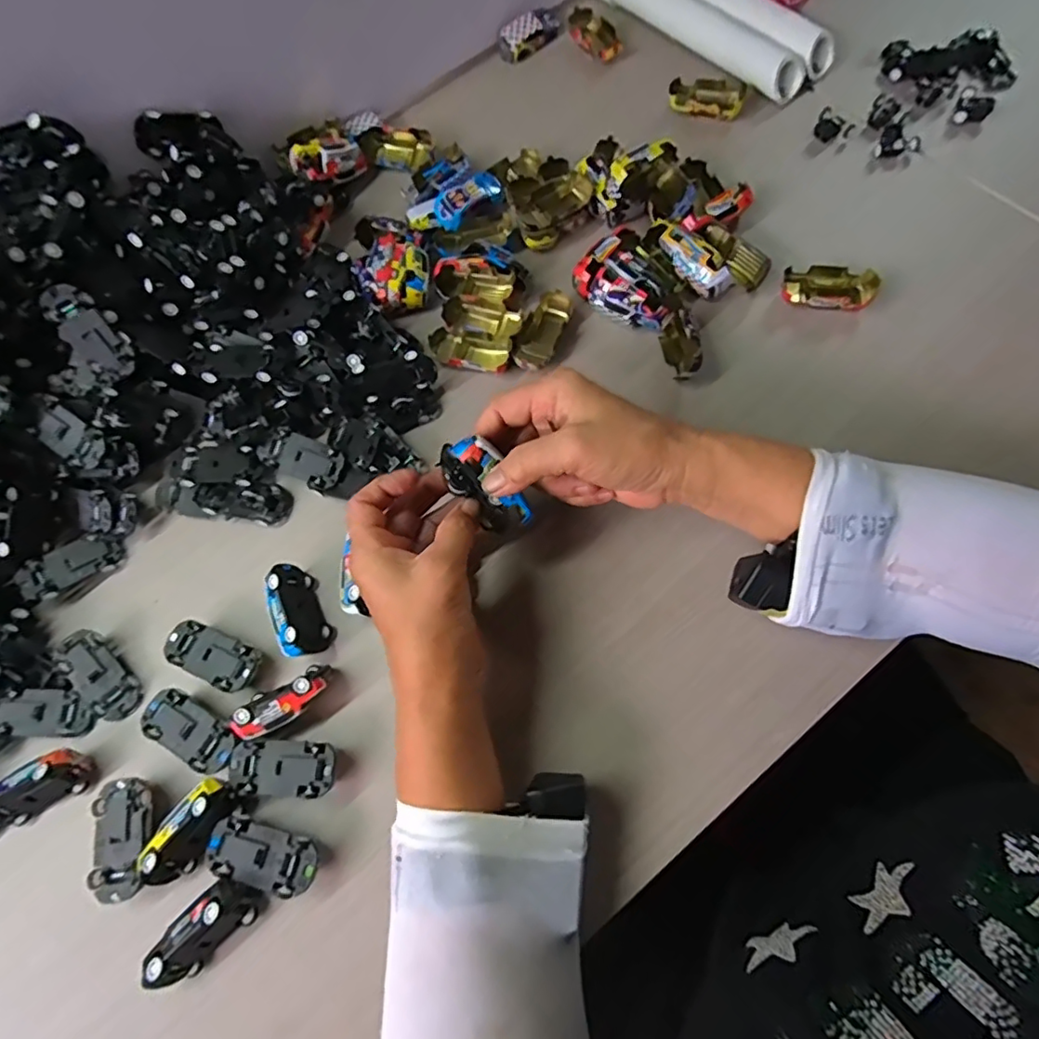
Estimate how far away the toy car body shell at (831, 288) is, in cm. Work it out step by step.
Edges: (782, 283), (878, 291)
Real span ≈ 7.1 cm
Span in pixels = √((878 - 782)² + (291 - 283)²) = 96 px
Focal length ≈ 580 px
Depth = focal length × real span / span in pixels = 580 × 7.1 / 96 = 42.9 cm
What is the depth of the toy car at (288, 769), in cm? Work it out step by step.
Edges: (227, 768), (335, 770)
Real span ≈ 6.3 cm
Span in pixels = √((335 - 227)² + (770 - 768)²) = 108 px
Depth = focal length × real span / span in pixels = 580 × 6.3 / 108 = 33.8 cm
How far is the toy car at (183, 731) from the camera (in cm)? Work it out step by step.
Edges: (146, 705), (229, 763)
Real span ≈ 6.2 cm
Span in pixels = √((229 - 146)² + (763 - 705)²) = 101 px
Depth = focal length × real span / span in pixels = 580 × 6.2 / 101 = 35.6 cm
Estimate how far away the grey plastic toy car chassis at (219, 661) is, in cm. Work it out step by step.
Edges: (168, 634), (256, 678)
Real span ≈ 6.3 cm
Span in pixels = √((256 - 168)² + (678 - 634)²) = 98 px
Depth = focal length × real span / span in pixels = 580 × 6.3 / 98 = 37.3 cm
